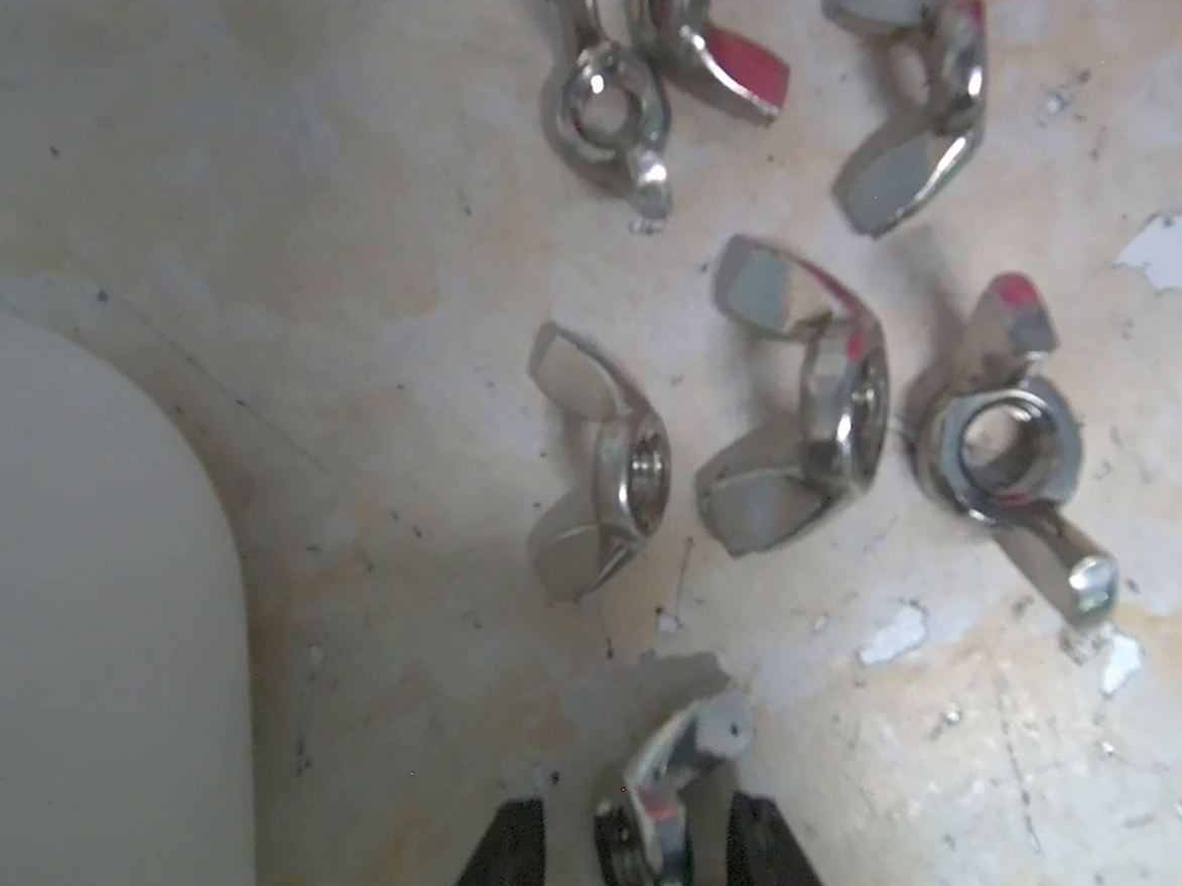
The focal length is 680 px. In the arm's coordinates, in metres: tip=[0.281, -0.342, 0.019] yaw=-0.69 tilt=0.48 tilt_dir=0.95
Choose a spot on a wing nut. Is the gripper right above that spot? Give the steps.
Wing nut: pixel (668, 848)
Where the gripper would land: (655, 830)
Gap right in the image: about 0.002 m
Gap up in the image: about 0.002 m
Image right, in the arm's axes = (cos(yaw), sin(yaw)) = (cos(-0.69), sin(-0.69)) = (0.771, -0.637)
Image up, in the arm's axes = (-sin(yaw), cos(yaw)) = (0.637, 0.771)
Move = gap right * image right + gap up * image up = 0.002 * (0.771, -0.637) + 0.002 * (0.637, 0.771) = (0.003, 0.000) m
New position = tip + move = (0.281, -0.342) + (0.003, 0.000) = (0.284, -0.342) m
Distance to move = sqrt(0.003^2 + 0.000^2) = 0.003 m
Lined up (within 0.02 m)? 0.003 < 0.02, so yes
